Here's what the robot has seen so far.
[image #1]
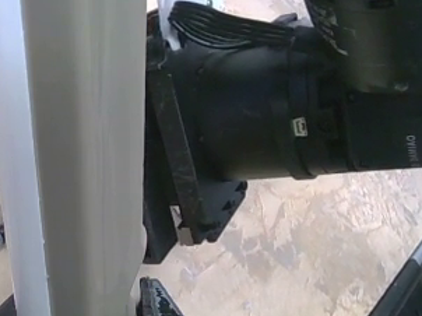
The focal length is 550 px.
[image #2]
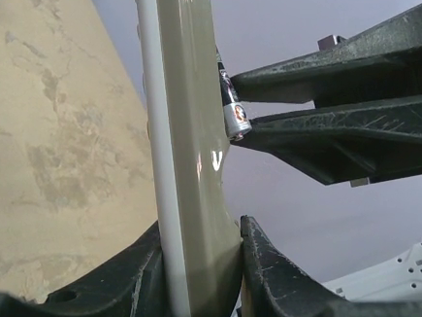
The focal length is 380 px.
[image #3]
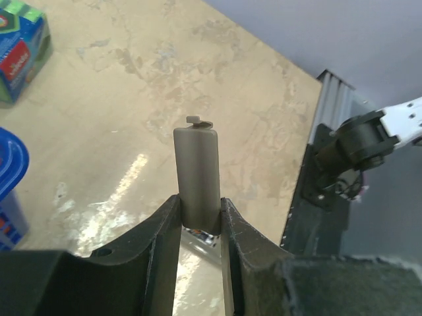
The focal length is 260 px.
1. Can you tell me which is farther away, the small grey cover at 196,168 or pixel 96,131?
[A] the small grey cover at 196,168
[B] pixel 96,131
[B]
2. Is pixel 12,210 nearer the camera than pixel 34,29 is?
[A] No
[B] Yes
[B]
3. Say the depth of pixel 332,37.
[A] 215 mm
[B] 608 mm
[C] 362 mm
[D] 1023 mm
[B]
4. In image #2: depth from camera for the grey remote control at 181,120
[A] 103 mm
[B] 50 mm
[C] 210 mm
[A]
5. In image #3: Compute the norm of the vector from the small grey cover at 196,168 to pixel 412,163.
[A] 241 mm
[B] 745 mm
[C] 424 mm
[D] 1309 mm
[B]
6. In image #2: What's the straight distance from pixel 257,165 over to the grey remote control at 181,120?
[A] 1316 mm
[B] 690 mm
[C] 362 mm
[B]
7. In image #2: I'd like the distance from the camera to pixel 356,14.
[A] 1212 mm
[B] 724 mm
[B]
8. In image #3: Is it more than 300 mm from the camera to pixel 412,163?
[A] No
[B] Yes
[B]
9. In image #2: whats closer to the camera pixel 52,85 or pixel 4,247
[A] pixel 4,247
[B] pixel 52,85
[A]
